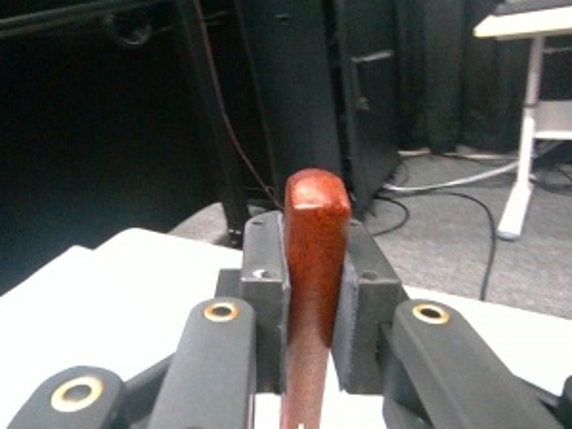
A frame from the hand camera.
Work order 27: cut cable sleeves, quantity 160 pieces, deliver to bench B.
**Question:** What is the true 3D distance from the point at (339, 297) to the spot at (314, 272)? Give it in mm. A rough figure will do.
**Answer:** Roughly 8 mm.

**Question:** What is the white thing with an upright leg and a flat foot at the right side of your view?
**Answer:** It looks like part of a white table or desk standing on the carpet.

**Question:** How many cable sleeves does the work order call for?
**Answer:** 160 pieces

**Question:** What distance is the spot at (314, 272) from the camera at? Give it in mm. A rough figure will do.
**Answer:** I'd estimate 84 mm.

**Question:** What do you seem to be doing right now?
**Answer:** I seem to be gripping a reddish-brown, wooden-looking piece, perhaps to pick it up or put it down.

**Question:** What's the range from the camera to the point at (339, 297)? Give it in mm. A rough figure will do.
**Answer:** That's 87 mm.

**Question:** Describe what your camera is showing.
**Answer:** A dark grey two-jawed gripper holds a glossy reddish-brown bar upright over a white surface, with black panels, cables, grey carpet and a white table leg in the background.

